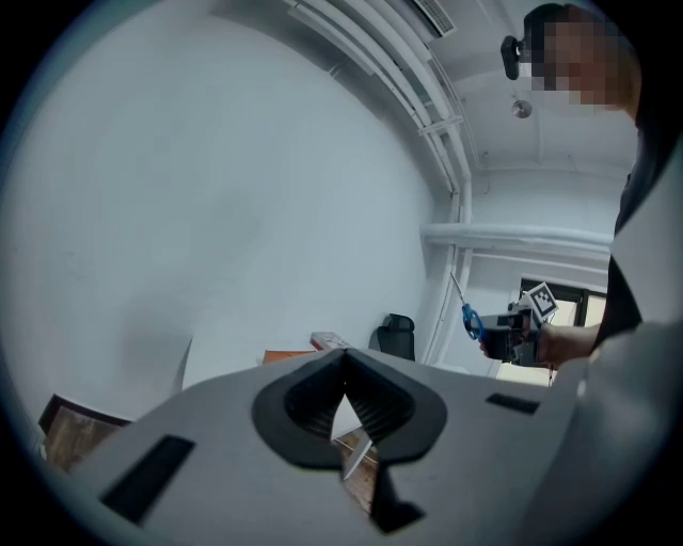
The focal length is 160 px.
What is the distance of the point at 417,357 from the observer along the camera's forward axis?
5.430 ft

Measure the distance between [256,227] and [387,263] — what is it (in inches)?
41.11

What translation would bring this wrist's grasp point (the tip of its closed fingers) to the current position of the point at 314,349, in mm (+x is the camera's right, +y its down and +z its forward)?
(-178, 427, 825)

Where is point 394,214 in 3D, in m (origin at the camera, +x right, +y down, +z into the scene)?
(0.459, -0.499, 1.327)

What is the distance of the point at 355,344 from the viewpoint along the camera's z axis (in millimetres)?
1252

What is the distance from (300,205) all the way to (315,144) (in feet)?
1.289

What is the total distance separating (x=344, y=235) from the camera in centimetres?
101.6

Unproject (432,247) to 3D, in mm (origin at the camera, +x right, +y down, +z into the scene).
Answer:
(1203, -317, 1957)

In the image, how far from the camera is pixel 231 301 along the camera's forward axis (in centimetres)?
65.8

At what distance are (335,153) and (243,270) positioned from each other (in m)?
0.872

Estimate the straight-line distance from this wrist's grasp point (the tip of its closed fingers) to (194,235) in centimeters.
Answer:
77.1

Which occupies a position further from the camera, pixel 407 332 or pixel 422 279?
pixel 422 279

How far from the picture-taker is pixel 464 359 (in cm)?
138.6

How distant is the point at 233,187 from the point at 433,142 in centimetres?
170.2

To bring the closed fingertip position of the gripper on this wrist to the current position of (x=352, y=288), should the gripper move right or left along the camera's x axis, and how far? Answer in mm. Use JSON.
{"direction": "right", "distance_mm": 70}

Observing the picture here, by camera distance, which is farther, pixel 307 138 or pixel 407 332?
pixel 407 332

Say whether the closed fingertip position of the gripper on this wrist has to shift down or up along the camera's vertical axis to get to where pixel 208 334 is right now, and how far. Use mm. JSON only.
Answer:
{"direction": "down", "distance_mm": 240}

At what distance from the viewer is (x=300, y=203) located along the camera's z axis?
2.634ft

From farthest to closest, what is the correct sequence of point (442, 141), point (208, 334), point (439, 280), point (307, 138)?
1. point (439, 280)
2. point (442, 141)
3. point (307, 138)
4. point (208, 334)

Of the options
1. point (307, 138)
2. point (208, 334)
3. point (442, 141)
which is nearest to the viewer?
point (208, 334)

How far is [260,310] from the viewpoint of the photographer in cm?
75.4

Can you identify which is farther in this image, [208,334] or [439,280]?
[439,280]

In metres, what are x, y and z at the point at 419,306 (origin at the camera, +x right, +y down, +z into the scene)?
(1.019, 0.455, 1.959)

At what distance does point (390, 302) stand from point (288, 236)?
1095mm

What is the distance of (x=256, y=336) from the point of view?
2.468 ft

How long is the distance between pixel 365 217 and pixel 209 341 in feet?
3.902

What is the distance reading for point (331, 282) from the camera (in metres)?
1.006
